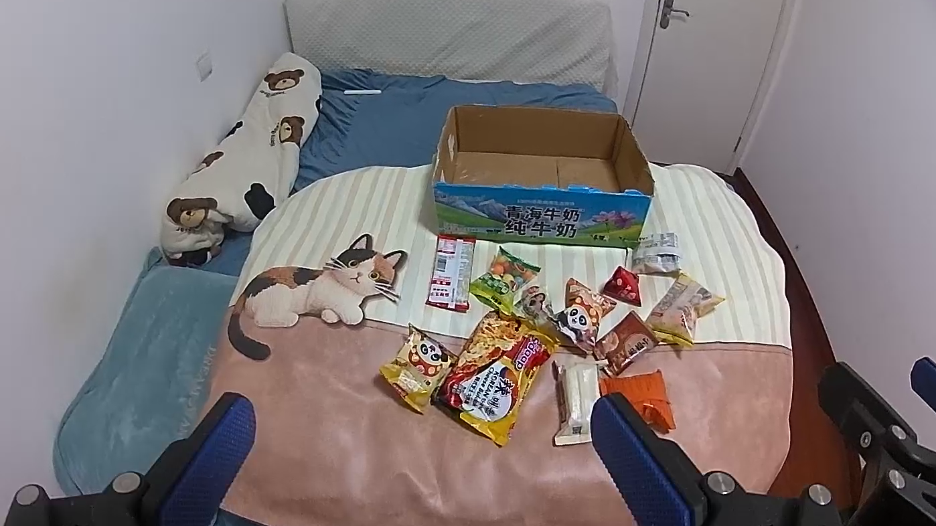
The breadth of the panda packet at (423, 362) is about 2.6 inches.
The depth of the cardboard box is 29.0 inches.
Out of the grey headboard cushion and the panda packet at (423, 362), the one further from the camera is the grey headboard cushion.
